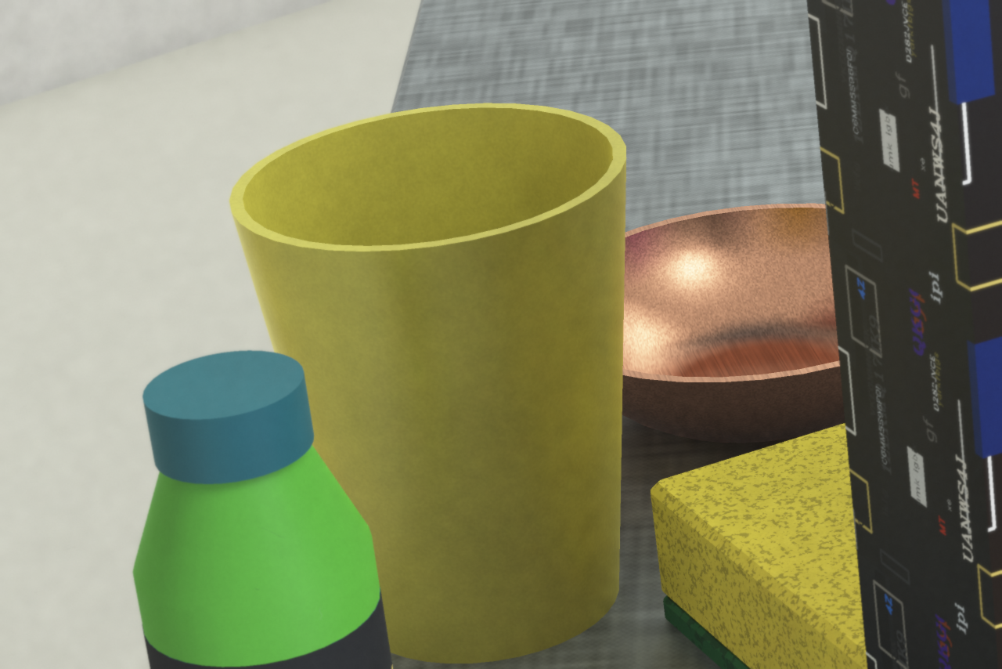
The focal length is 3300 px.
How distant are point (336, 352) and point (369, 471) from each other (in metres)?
0.030

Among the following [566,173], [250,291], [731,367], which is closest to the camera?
[566,173]

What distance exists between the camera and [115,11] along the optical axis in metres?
3.947

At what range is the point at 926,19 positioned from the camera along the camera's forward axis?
539 millimetres

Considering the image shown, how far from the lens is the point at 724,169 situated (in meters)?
1.000

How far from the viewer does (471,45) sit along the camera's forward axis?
1141mm

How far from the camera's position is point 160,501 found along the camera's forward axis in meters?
0.609

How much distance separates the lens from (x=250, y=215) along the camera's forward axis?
72.7 centimetres

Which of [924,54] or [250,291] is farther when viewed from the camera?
[250,291]

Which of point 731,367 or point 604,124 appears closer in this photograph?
point 604,124

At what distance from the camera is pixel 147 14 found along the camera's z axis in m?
3.973

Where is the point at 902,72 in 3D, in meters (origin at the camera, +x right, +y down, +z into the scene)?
(0.067, -0.044, 0.552)

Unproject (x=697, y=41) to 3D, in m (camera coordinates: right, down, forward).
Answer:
(0.066, -0.099, 1.115)

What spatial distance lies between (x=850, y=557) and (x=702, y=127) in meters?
0.367

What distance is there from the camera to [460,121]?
76.1 cm

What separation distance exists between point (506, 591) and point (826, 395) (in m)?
0.108

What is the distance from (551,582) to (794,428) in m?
0.099
